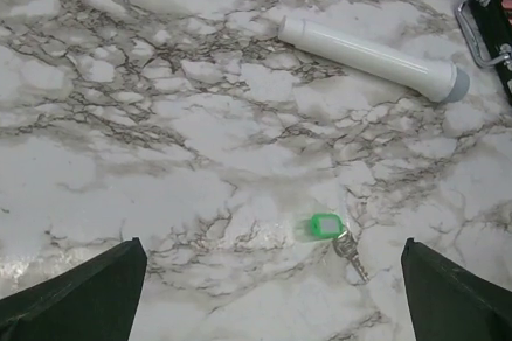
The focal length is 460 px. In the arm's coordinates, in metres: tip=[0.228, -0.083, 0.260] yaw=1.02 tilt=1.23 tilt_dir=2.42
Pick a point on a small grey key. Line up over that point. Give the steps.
Small grey key: at (350, 252)
Going straight down, the gripper lands at: (149, 306)
Gap right in the picture ~ 0.188 m
Gap up in the picture ~ 0.057 m
Picture right, in the arm's axes = (cos(yaw), sin(yaw)) = (cos(1.02), sin(1.02)) = (0.523, 0.852)
Picture up, in the arm's axes = (-sin(yaw), cos(yaw)) = (-0.852, 0.523)
Move = gap right * picture right + gap up * picture up = 0.188 * (0.523, 0.852) + 0.057 * (-0.852, 0.523) = (0.050, 0.190) m
New position = tip + move = (0.228, -0.083) + (0.050, 0.190) = (0.278, 0.107) m
Distance to move = sqrt(0.050**2 + 0.190**2) = 0.196 m
Lined up before the move (within 0.02 m)? 0.196 >= 0.02, so no
